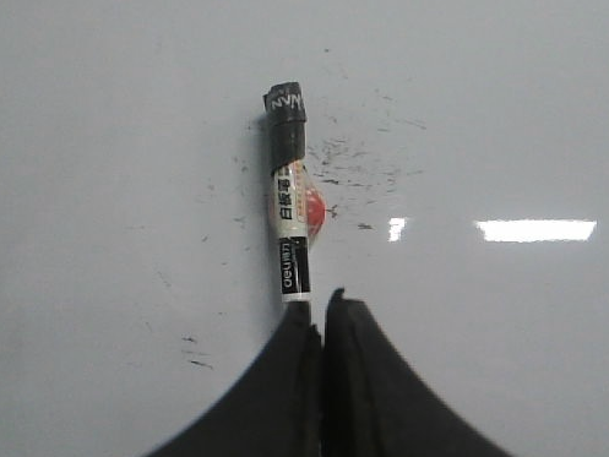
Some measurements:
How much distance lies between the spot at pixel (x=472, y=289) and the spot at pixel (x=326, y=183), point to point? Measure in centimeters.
Approximately 9.7 cm.
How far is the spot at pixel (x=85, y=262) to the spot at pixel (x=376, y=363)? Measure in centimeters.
Roughly 27.4 cm in a straight line.
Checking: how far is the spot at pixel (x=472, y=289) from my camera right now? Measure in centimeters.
31.8 cm, roughly.
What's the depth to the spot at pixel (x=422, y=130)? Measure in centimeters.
32.6 cm from the camera.
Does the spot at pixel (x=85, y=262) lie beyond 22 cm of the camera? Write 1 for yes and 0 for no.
1
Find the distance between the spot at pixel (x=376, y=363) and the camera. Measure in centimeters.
The camera is 9.4 cm from the spot at pixel (x=376, y=363).
